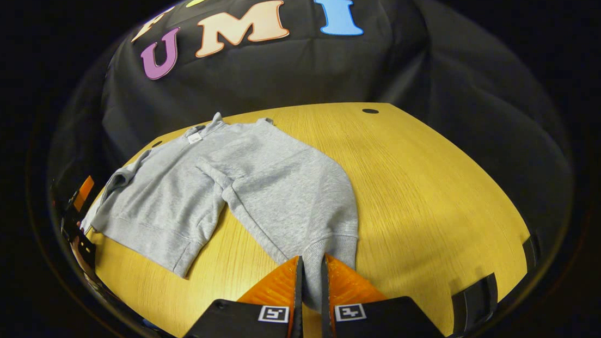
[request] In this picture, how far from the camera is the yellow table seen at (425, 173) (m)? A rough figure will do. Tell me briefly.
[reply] Maybe 0.24 m.
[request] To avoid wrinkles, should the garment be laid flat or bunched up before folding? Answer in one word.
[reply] Flat
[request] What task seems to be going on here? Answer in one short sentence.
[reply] The gripper seems to be folding or arranging a piece of clothing on a table.
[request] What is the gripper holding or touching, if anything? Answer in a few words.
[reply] The end of a grey sleeve
